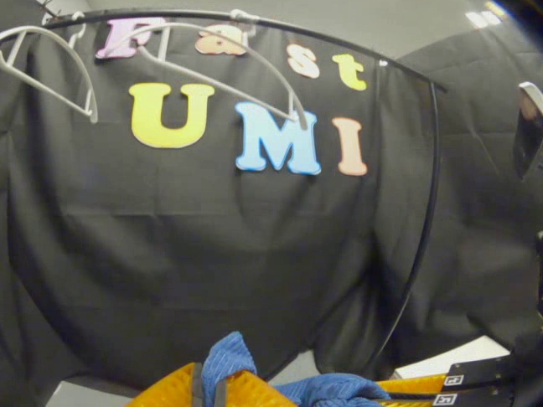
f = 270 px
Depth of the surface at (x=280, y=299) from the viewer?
Depth: 103.4 centimeters.
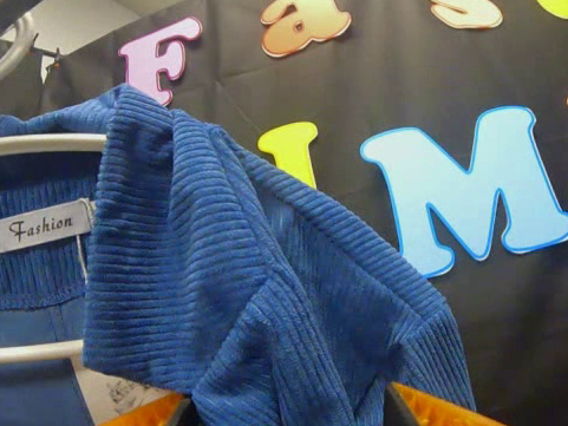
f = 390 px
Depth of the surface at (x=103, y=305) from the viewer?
Depth: 11.7 centimeters.
